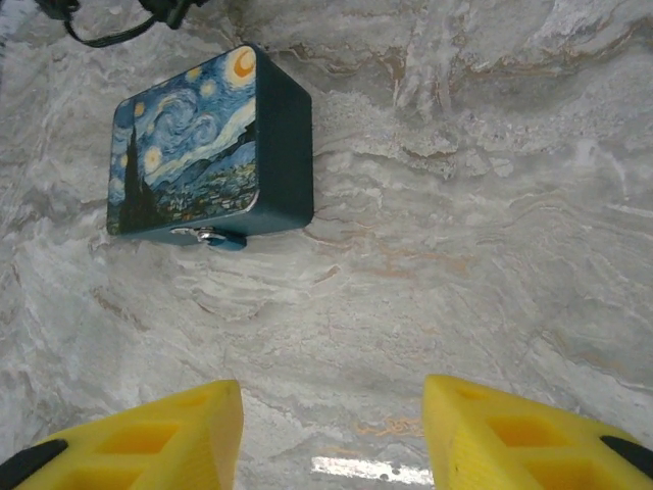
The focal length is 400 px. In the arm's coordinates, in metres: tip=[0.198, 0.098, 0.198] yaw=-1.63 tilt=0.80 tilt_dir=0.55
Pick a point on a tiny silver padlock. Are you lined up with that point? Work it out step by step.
Tiny silver padlock: at (209, 238)
Where the gripper would land if it went straight down: (482, 346)
Gap right in the picture ≈ -0.206 m
Gap up in the picture ≈ 0.088 m
Picture right, in the arm's axes = (cos(yaw), sin(yaw)) = (cos(-1.63), sin(-1.63)) = (-0.059, -0.998)
Picture up, in the arm's axes = (-sin(yaw), cos(yaw)) = (0.998, -0.059)
Move = gap right × picture right + gap up × picture up = -0.206 × (-0.059, -0.998) + 0.088 × (0.998, -0.059) = (0.100, 0.200) m
New position = tip + move = (0.198, 0.098) + (0.100, 0.200) = (0.298, 0.298) m
Distance to move = √(0.100² + 0.200²) = 0.224 m
Lined up (within 0.02 m)? 0.224 ≥ 0.02, so no
